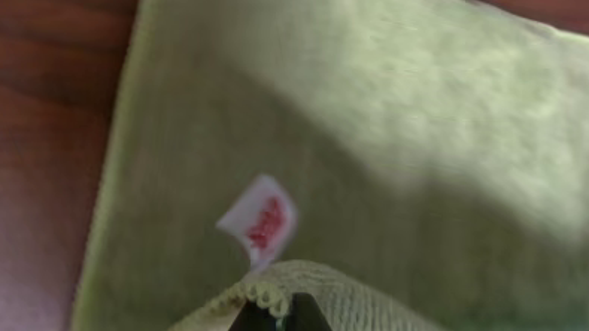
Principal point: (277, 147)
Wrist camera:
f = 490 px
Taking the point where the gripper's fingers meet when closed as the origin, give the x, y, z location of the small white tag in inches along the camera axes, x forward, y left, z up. (3.3, 0.2, 0.3)
